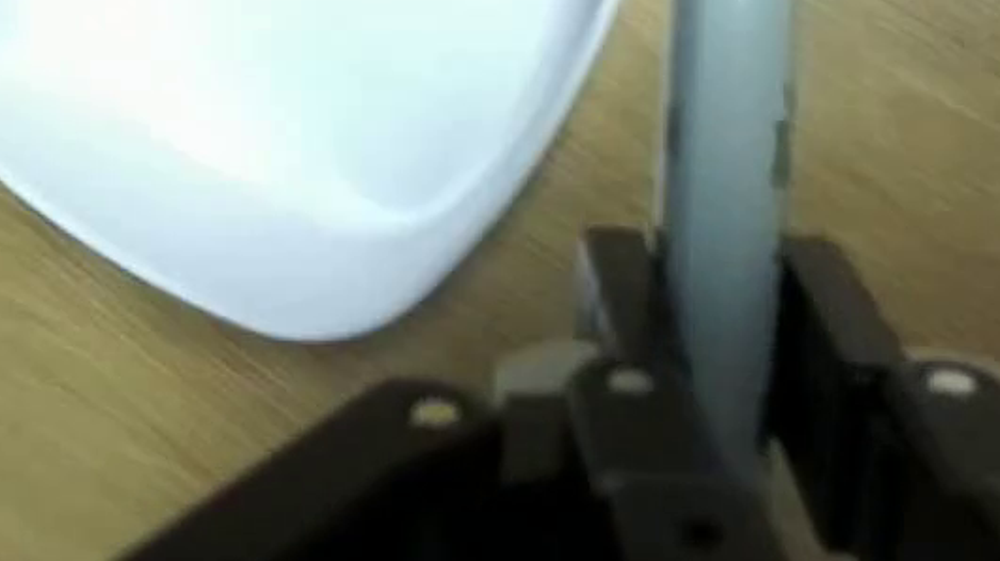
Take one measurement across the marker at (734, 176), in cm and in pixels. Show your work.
True size ~ 1.3 cm
Edges: (661, 172), (785, 179)
Size in the image = sqrt((785 - 661)**2 + (179 - 172)**2) = 124 px
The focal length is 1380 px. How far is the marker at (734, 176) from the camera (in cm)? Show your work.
Distance = focal length * true size / size in the image = 1380 * 1.3 / 124 = 14.5 cm
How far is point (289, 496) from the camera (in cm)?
10.8
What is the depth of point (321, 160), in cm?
39.9
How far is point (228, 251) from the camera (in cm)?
38.5
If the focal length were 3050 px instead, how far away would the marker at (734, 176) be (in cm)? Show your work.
Distance = focal length * true size / size in the image = 3050 * 1.3 / 124 = 32.0 cm
